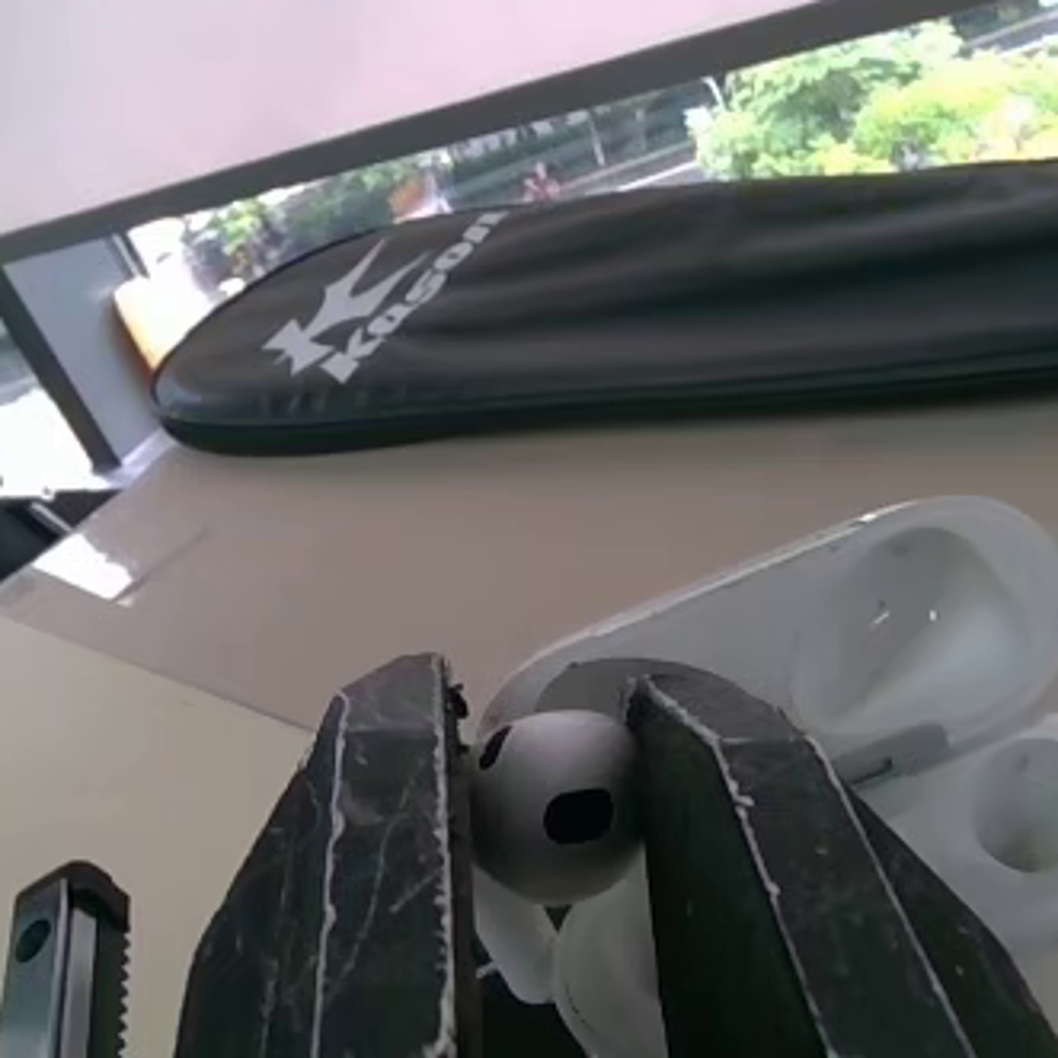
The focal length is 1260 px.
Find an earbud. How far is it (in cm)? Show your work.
Location: (554, 787)
Edges: (550, 714), (557, 902)
Size in the image = √((557 - 550)² + (902 - 714)²) = 188 px
Actual size ≈ 1.5 cm
Distance = focal length · actual size / size in the image = 1260 · 1.5 / 188 = 10.1 cm
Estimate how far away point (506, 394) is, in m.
0.55
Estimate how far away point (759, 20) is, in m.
0.78
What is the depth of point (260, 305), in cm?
75.2
